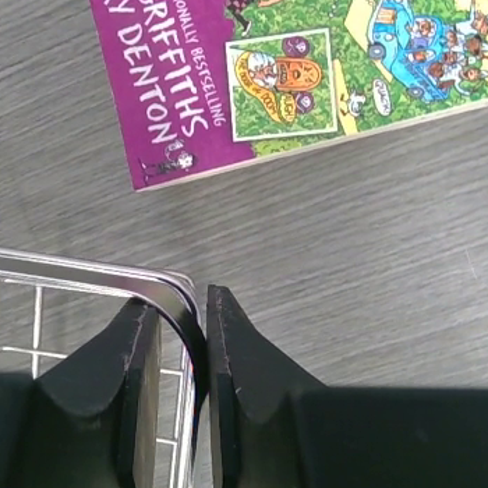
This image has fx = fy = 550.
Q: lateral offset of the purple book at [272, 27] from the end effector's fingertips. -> right: 0.032 m
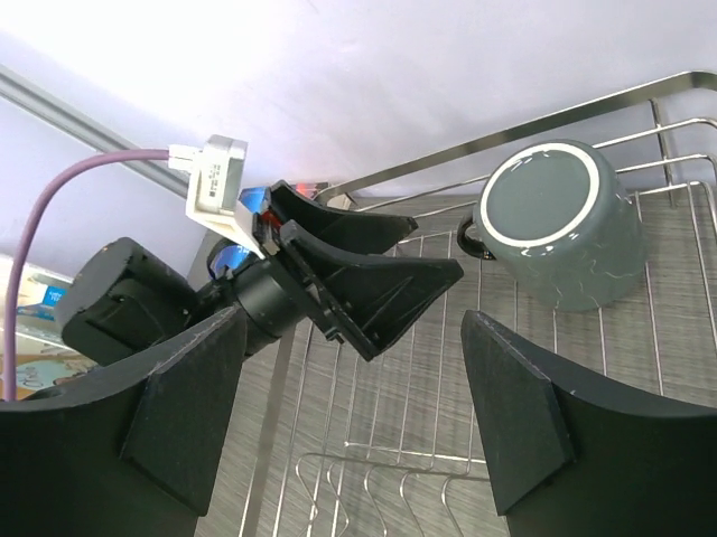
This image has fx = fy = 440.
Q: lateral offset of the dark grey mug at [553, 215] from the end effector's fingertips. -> right: 0.113 m
